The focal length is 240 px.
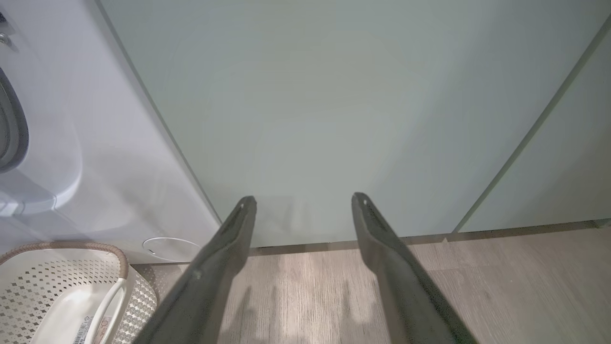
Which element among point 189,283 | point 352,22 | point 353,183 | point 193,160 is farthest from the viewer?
point 353,183

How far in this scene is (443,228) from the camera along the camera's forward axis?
1.430 ft

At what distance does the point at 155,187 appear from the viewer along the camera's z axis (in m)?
0.292

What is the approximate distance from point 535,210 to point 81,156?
0.692m

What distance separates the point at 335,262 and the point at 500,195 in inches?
12.59

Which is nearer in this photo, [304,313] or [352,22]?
[352,22]

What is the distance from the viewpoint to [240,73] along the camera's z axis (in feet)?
0.634

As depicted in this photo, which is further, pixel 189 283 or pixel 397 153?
pixel 397 153

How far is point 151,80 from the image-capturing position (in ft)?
0.627

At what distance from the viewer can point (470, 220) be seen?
1.369 ft

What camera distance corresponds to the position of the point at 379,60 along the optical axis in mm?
194

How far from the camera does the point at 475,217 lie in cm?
41.0

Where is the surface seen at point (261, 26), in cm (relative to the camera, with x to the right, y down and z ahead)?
(-3.1, -10.7, 16.9)

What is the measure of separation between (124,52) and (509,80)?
0.339m

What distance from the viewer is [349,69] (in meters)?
0.198

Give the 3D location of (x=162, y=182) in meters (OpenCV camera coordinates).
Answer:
(-0.176, 0.014, 0.286)

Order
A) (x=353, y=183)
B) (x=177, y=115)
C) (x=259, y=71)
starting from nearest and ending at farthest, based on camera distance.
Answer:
(x=259, y=71), (x=177, y=115), (x=353, y=183)

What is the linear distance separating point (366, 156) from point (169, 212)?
28.6cm

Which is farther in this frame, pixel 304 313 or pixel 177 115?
pixel 304 313

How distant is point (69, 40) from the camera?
0.163 metres

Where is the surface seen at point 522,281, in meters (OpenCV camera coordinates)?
(0.440, 0.222, 0.447)

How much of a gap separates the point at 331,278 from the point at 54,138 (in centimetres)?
47.6

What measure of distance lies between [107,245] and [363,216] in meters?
0.460
